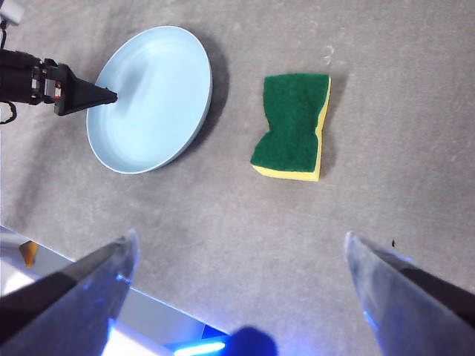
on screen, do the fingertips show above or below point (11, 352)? above
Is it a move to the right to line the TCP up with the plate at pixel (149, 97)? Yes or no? no
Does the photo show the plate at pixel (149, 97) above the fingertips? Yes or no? yes
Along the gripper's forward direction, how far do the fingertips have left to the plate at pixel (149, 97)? 13.6 in
